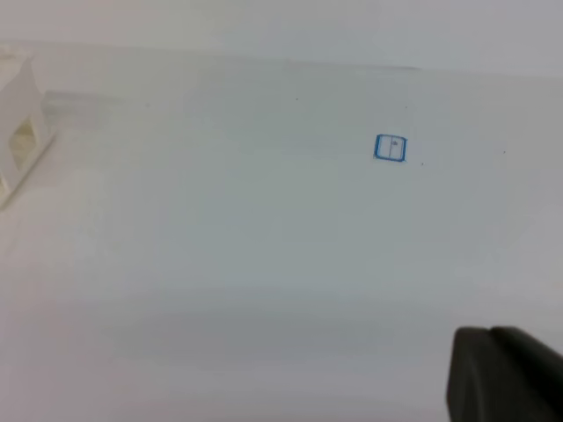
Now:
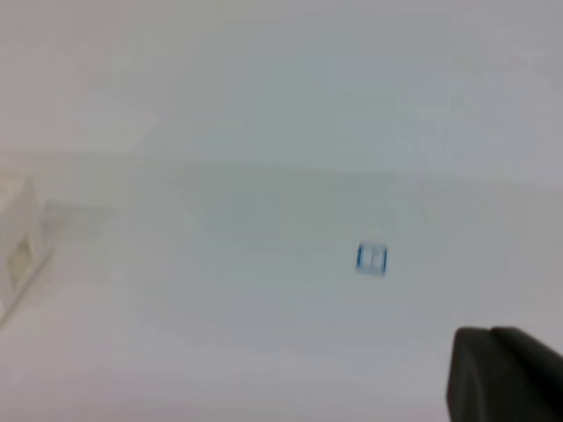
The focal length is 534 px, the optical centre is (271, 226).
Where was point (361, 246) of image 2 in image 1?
[379, 136]
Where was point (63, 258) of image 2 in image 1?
[68, 144]
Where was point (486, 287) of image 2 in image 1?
[509, 178]
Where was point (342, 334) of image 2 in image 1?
[357, 224]
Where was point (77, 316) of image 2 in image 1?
[86, 201]
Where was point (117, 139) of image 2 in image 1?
[119, 21]
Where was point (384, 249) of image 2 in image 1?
[403, 140]
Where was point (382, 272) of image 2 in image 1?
[400, 163]
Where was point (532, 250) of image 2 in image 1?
[560, 141]
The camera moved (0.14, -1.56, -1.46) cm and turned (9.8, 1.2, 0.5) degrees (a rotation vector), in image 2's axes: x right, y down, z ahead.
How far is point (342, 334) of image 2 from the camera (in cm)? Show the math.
Match in image 1: (357, 224)
Lens distortion: small
Corrected for the turn = (357, 224) rotated by (-9.8, -1.2, -0.5) degrees = (347, 315)
Shift in y = 315 - 334 = -19 px
Pixels from centre = 315 - 226 = 89 px
Depth = (focal length * move down - pixels from centre * move ahead) / shift = (534 * (-1.56) - 89 * (-1.46)) / (-19) = (-833.04 - (-129.94)) / (-19) = -703.1 / (-19) = 37.0 cm
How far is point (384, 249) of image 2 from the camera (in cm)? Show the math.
Match in image 1: (403, 140)
Lens distortion: small
Corrected for the turn = (403, 140) rotated by (-9.8, -1.2, -0.5) degrees = (389, 231)
Shift in y = 231 - 249 = -18 px
Pixels from centre = 231 - 226 = 5 px
Depth = (focal length * move down - pixels from centre * move ahead) / shift = (534 * (-1.56) - 5 * (-1.46)) / (-18) = (-833.04 - (-7.3)) / (-18) = -825.74 / (-18) = 45.9 cm
